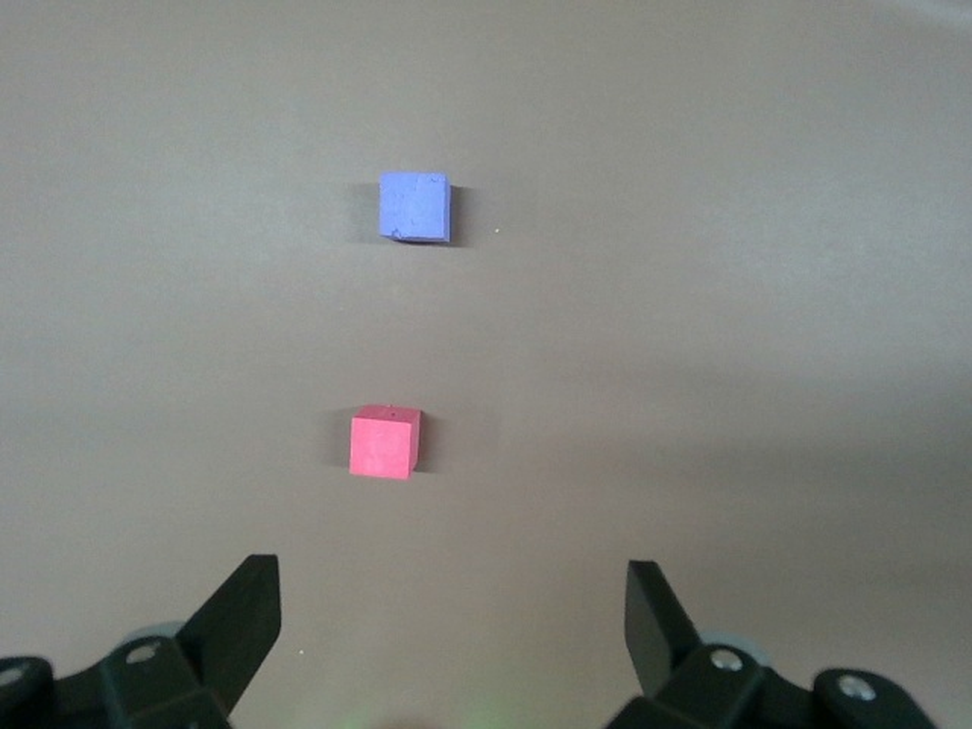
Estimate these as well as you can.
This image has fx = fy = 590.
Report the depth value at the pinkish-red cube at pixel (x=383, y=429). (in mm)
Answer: Approximately 580 millimeters
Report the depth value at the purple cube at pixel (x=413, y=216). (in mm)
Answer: Approximately 551 millimeters
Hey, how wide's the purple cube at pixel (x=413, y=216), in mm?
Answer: Approximately 64 millimeters
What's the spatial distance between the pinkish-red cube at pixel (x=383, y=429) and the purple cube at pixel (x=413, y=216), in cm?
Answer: Approximately 20.7 centimeters
